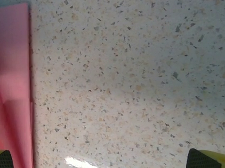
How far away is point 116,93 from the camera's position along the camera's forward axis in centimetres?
16.2

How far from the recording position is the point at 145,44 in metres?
0.15

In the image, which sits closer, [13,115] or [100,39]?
[100,39]

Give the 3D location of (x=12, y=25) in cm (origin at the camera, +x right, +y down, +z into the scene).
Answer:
(-10.1, -5.9, 20.5)

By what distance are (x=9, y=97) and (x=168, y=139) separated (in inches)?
6.18

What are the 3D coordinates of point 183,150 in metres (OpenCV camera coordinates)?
(0.047, 0.044, 0.143)

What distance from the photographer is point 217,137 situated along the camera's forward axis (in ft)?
0.44

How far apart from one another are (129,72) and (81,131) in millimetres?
63

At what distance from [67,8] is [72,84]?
67 millimetres

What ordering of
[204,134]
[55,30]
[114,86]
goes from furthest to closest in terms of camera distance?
[55,30]
[114,86]
[204,134]

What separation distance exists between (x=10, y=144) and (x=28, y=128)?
0.03m

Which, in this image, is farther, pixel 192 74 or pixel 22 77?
pixel 22 77

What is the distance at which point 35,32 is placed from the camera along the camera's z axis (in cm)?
19.4

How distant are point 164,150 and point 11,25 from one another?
18.4 cm

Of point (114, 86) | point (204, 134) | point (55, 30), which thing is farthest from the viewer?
point (55, 30)

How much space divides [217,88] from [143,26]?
6.5cm

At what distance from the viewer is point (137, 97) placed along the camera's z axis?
155 millimetres

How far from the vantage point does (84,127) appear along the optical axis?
6.79 inches

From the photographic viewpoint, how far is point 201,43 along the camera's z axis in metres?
0.14

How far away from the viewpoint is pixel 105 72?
0.17 meters

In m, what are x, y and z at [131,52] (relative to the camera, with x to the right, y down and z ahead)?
(0.014, -0.023, 0.157)

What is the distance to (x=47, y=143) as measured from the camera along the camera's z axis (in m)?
0.19

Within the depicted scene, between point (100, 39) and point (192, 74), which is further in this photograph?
point (100, 39)
